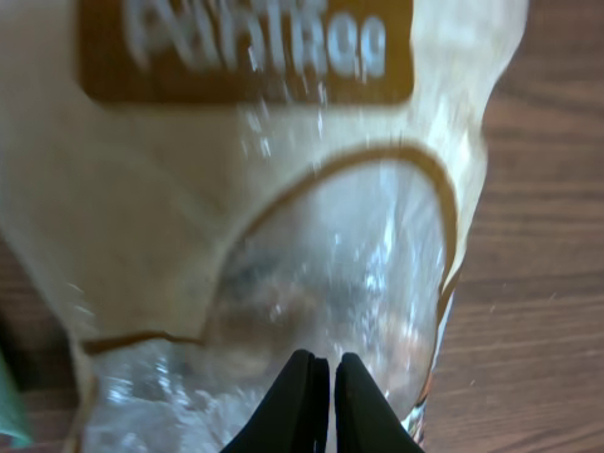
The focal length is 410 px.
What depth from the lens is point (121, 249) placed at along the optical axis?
0.394ft

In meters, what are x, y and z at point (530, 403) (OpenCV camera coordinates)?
(0.107, 0.083, 0.183)

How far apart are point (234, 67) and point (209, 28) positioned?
0.42 inches

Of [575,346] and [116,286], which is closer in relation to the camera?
[116,286]

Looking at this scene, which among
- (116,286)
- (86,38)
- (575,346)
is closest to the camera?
(86,38)

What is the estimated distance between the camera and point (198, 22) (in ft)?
0.34

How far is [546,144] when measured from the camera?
5.23 inches

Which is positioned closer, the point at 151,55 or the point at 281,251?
the point at 151,55

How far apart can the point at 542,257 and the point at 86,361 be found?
165 millimetres

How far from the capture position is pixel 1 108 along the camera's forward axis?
10.3cm

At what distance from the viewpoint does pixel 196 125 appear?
0.368 feet

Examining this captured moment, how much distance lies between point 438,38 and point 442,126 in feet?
0.08

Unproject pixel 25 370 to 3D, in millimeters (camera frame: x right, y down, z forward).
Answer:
(-87, 46, 134)

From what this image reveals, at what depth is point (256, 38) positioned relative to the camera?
105mm

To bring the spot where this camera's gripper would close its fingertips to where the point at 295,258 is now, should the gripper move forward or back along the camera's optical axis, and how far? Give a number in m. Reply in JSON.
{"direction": "forward", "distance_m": 0.031}

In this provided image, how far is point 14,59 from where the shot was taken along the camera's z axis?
100 mm

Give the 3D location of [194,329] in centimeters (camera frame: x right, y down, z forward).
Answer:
(-3.3, 3.2, 12.9)

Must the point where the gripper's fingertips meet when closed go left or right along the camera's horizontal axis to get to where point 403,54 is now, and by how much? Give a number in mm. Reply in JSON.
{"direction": "right", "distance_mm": 23}

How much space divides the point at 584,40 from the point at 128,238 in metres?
0.15

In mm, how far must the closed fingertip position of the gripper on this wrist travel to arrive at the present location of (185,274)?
53

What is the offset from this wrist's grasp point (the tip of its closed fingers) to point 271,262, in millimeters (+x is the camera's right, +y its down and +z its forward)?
(-14, -23, 31)

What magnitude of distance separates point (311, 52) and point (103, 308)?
95 mm

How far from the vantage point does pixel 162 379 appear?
132mm

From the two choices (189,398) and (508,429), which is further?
(508,429)

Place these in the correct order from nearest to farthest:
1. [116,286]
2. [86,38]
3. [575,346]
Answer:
[86,38] < [116,286] < [575,346]

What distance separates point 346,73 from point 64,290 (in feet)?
0.34

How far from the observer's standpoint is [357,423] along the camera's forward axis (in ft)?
0.20
